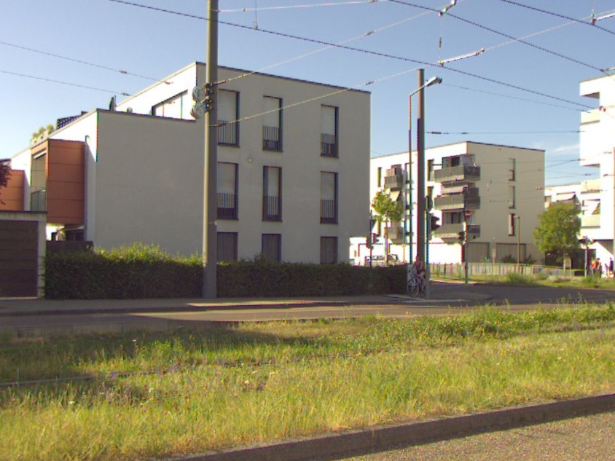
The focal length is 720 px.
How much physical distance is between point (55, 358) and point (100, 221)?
17.8m

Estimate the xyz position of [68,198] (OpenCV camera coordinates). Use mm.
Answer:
(-9184, -1174, 26632)

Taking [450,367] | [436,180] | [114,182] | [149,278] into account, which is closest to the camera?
[450,367]

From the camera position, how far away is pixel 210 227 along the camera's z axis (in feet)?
95.5

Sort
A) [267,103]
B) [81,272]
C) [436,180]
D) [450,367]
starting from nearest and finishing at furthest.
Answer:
[450,367], [81,272], [267,103], [436,180]

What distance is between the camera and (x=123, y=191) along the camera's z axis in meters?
26.8

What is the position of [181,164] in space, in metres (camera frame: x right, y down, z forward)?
(-5.09, -2.53, 28.37)

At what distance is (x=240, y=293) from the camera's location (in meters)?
24.3

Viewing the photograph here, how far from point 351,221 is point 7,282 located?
57.3ft

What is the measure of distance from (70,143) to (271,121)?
893 centimetres

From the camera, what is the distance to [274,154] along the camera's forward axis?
3131 centimetres

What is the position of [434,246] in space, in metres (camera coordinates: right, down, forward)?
(13.64, 1.72, 80.82)

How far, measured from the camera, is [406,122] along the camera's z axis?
3190 centimetres

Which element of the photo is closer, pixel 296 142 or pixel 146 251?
pixel 146 251

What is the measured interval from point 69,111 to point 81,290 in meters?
14.0

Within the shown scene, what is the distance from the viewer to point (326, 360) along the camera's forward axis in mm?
9821

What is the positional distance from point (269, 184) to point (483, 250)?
48.2 metres

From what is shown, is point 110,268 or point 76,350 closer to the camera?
point 76,350

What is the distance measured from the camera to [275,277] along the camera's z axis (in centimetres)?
2641

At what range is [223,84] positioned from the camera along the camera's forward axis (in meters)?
29.9

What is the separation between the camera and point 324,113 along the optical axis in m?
33.4

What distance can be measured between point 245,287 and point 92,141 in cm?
772

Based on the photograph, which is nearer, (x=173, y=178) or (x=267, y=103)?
(x=173, y=178)
